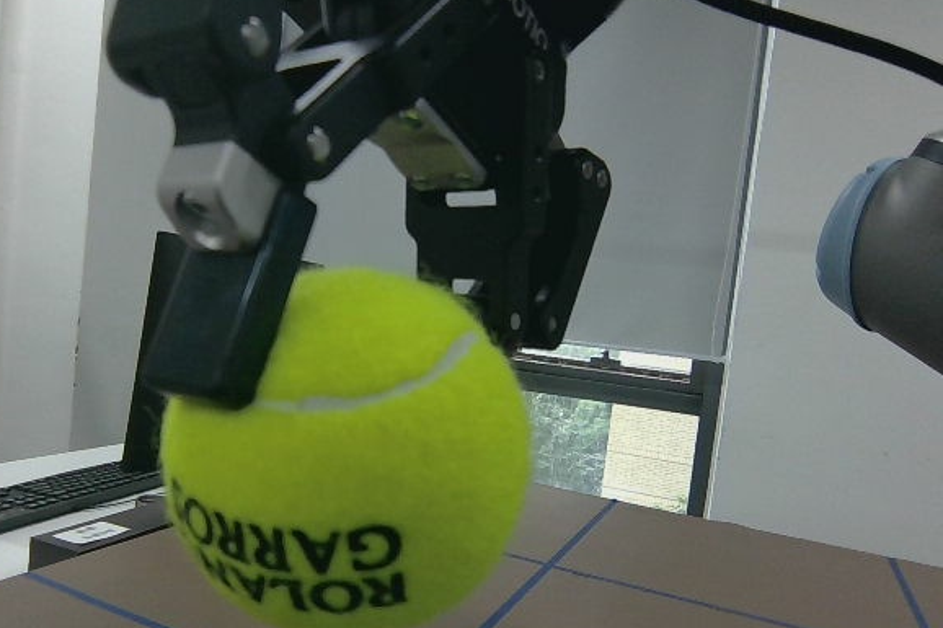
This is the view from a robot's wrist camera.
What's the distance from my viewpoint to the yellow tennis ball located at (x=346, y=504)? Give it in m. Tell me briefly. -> From the lens, the yellow tennis ball located at (x=346, y=504) is about 0.114m away.
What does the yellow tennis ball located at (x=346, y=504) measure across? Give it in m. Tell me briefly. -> The yellow tennis ball located at (x=346, y=504) has a width of 0.061m.
